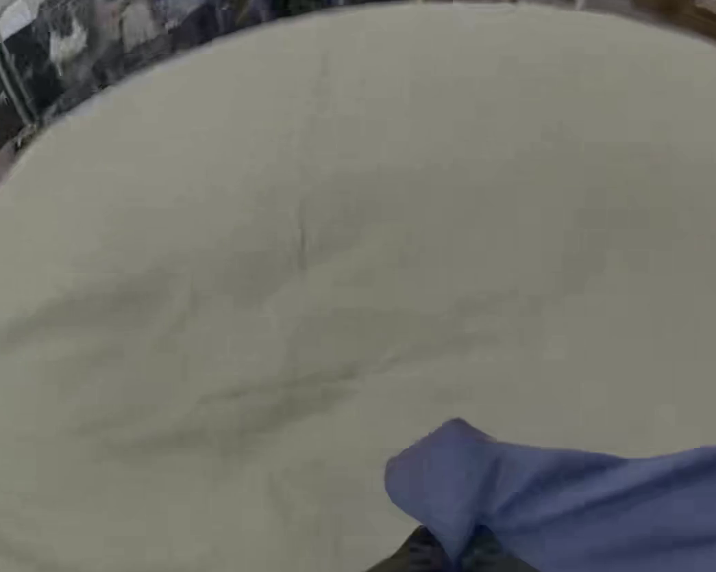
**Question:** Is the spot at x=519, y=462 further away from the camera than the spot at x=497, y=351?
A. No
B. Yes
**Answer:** A. No

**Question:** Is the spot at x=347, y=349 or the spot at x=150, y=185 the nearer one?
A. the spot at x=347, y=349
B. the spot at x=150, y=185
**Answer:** A. the spot at x=347, y=349

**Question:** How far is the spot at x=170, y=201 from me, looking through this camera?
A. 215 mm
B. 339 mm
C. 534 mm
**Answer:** B. 339 mm

